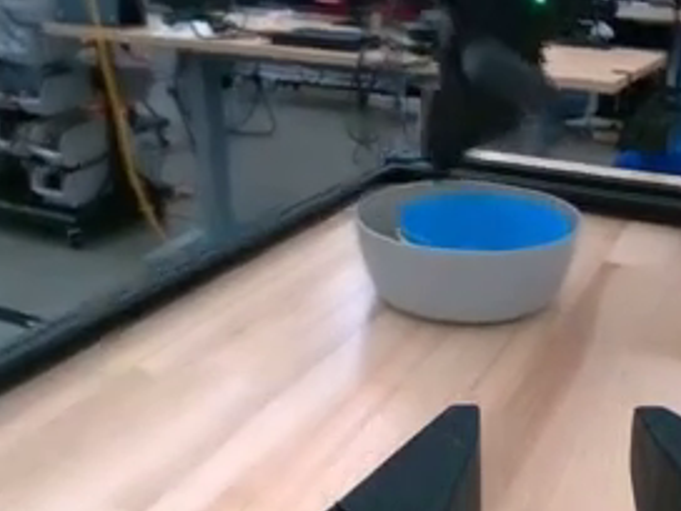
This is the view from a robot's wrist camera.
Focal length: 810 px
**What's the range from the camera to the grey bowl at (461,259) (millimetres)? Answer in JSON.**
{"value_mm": 509}

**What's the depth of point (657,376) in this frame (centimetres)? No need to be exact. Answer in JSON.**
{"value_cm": 46}

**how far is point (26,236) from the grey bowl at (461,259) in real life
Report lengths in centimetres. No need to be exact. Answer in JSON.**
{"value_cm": 304}

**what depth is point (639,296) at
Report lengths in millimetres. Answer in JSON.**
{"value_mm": 577}

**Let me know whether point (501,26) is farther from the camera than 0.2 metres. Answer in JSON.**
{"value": true}

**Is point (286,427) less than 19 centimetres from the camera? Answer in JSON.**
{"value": false}

